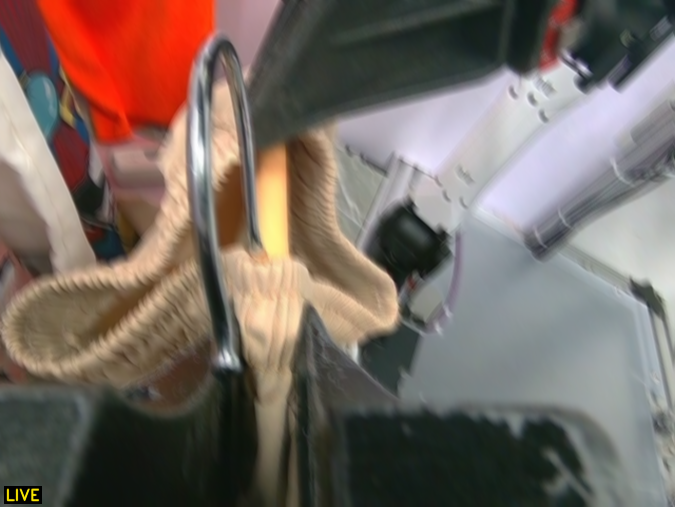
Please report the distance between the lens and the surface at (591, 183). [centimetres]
75.2 cm

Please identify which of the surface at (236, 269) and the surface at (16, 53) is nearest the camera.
the surface at (236, 269)

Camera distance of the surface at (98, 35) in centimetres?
56.4 cm

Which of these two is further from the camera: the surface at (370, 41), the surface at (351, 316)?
the surface at (351, 316)

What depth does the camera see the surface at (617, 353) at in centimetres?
76.5 cm

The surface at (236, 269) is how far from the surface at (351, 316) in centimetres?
6.3 cm

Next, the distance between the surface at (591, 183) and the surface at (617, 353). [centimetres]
27.5 cm

